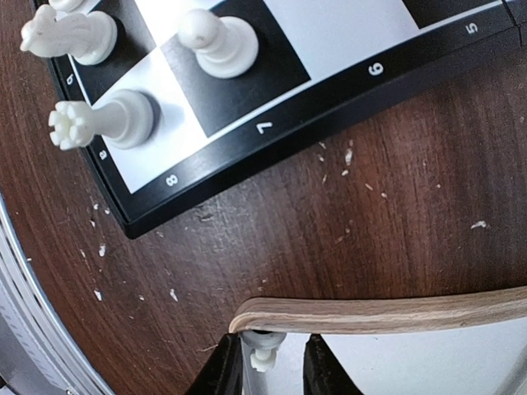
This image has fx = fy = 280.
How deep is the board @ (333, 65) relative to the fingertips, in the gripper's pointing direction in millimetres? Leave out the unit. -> 7
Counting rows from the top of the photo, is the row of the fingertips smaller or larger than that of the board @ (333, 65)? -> larger
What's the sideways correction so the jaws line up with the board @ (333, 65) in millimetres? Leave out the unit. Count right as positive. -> 14
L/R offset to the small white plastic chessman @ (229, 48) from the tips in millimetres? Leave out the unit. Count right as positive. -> -10
